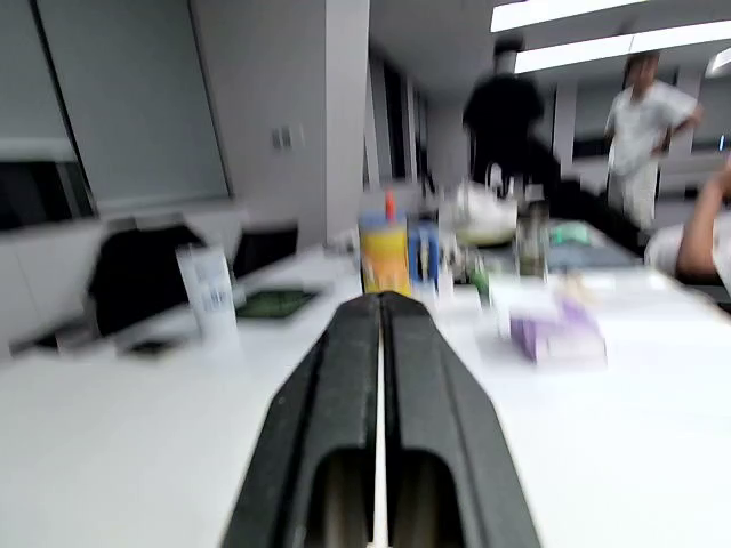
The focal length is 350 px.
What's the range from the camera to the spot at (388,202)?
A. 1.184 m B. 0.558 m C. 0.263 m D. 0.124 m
B. 0.558 m

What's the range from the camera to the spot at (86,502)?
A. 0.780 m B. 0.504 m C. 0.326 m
C. 0.326 m

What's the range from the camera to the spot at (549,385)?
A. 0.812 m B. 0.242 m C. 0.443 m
C. 0.443 m

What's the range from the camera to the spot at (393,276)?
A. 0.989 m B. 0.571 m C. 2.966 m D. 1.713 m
B. 0.571 m

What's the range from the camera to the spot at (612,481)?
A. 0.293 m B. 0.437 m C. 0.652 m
A. 0.293 m

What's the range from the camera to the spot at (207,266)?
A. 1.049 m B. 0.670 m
B. 0.670 m

